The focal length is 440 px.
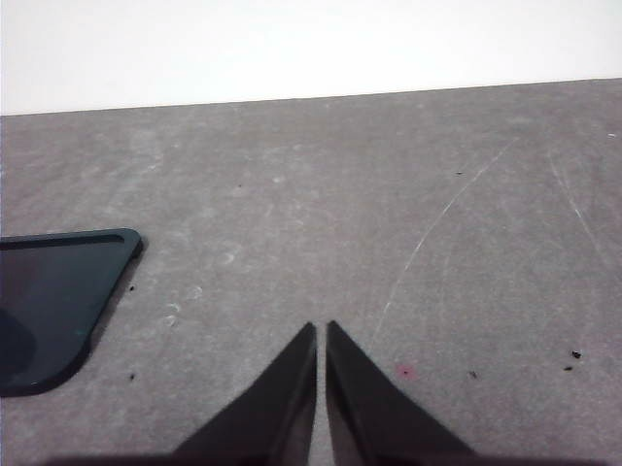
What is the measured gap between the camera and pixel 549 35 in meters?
0.628

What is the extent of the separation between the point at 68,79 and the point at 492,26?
620mm

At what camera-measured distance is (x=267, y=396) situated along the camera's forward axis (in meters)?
0.083

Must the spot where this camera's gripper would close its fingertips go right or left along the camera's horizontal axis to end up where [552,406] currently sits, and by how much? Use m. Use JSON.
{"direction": "right", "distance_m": 0.119}

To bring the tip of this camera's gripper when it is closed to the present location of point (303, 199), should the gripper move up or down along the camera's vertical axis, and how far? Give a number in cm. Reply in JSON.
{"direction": "up", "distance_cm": 6.1}

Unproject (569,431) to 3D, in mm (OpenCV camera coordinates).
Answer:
(122, 97, 214)

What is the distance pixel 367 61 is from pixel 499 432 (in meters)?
0.553

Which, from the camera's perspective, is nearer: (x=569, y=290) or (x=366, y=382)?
(x=366, y=382)

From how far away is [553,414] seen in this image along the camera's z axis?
8.75 inches

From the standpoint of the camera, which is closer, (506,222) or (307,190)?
(506,222)

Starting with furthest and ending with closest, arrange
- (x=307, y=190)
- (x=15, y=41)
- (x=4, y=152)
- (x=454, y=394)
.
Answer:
(x=15, y=41)
(x=4, y=152)
(x=307, y=190)
(x=454, y=394)

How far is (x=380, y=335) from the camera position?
0.272m

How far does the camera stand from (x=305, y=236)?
1.200 ft

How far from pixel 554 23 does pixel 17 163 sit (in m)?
0.732

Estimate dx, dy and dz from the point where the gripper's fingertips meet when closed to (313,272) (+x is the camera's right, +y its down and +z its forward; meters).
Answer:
(-0.005, 0.001, 0.204)

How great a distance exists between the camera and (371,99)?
0.654 meters

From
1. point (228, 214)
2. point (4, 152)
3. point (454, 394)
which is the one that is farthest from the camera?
point (4, 152)

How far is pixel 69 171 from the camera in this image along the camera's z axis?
0.500m

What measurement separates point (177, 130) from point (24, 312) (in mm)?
345

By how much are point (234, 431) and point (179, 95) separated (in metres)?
0.673

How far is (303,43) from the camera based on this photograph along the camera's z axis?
0.630m

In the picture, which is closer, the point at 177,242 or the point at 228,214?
the point at 177,242

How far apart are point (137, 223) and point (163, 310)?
12.8 cm

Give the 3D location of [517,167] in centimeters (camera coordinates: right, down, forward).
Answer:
(20.2, -6.6, 44.7)

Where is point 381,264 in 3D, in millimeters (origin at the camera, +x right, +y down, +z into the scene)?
(47, 25, 329)

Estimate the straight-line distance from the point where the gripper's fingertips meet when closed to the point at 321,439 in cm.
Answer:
12.0

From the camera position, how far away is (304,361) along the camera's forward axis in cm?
9.7
